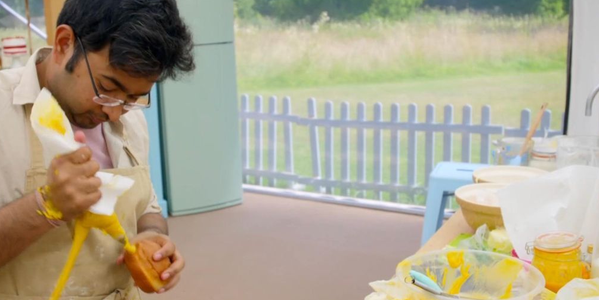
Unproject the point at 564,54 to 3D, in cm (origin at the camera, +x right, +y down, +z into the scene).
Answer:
(206, -74, 531)

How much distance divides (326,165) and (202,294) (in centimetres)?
237

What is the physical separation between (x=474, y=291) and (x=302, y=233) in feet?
10.7

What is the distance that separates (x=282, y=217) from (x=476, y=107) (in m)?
2.15

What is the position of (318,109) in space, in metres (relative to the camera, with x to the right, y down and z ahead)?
(0.22, -0.46, 7.53)

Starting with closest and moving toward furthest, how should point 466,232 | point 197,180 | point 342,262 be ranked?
point 466,232, point 342,262, point 197,180

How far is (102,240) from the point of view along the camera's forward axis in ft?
4.99

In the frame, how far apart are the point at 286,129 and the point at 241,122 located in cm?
54

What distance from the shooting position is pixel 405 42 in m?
6.00

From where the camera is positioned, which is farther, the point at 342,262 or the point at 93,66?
the point at 342,262

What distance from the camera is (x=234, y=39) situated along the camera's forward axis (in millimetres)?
5373

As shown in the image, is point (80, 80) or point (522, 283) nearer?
point (80, 80)

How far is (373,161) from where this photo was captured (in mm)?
5796

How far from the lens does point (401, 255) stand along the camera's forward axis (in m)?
4.42

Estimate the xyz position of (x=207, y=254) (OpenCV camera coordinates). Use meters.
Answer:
(-0.63, 0.71, 4.52)

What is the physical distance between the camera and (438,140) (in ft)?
19.7

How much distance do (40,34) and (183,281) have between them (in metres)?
2.82

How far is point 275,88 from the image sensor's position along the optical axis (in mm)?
7072

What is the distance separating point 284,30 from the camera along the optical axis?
650cm

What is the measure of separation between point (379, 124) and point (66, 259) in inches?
174

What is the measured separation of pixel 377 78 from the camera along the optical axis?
6433 millimetres

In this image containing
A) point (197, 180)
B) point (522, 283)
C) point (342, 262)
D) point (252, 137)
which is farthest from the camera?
point (252, 137)

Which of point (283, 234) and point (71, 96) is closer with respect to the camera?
point (71, 96)
